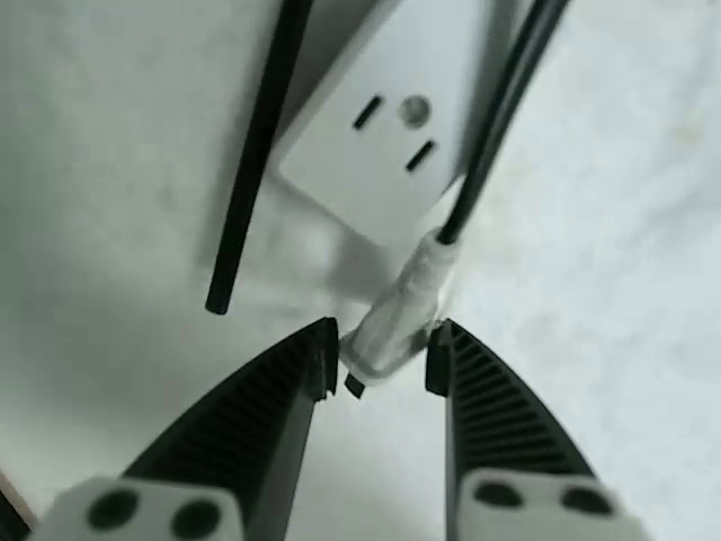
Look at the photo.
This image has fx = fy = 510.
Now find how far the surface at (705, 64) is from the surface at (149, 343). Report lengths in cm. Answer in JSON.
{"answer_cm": 14.3}
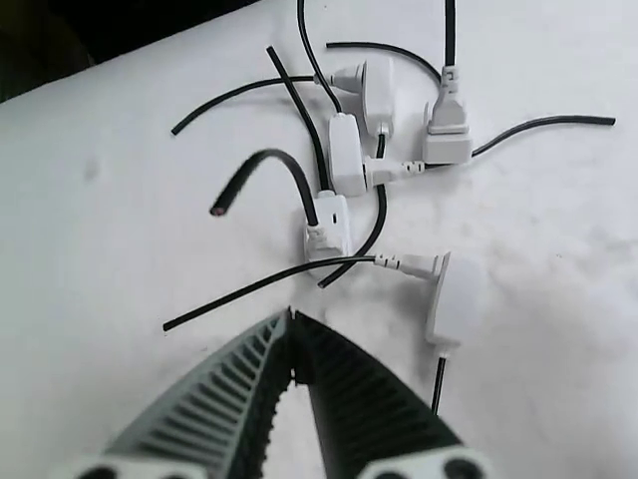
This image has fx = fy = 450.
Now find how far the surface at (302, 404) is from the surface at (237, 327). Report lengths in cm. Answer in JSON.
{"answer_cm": 6.3}
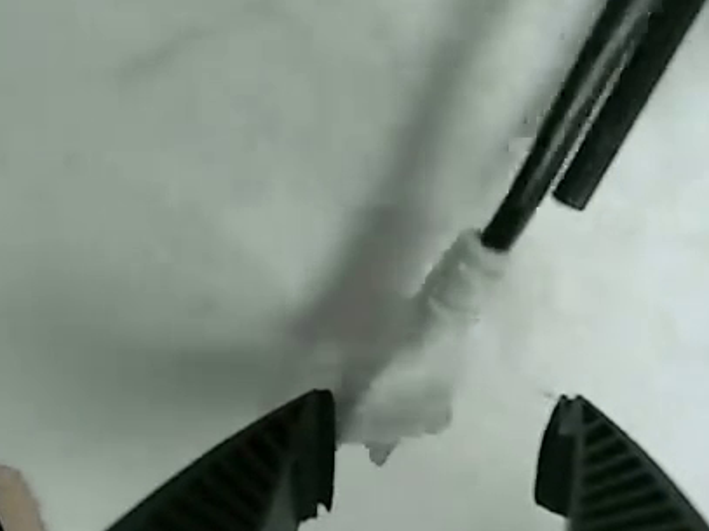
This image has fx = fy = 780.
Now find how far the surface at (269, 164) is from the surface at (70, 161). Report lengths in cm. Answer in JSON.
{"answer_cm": 2.7}
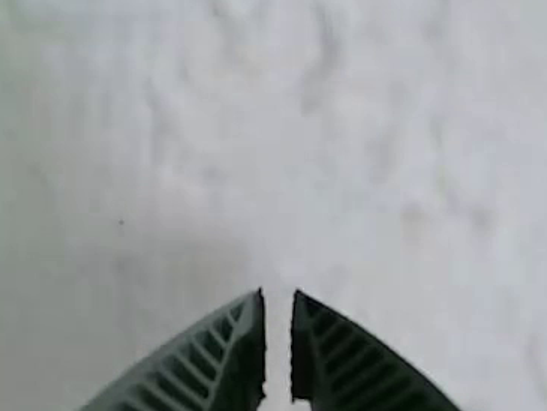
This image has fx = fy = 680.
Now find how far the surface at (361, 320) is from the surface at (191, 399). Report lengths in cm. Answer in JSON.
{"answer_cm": 7.4}
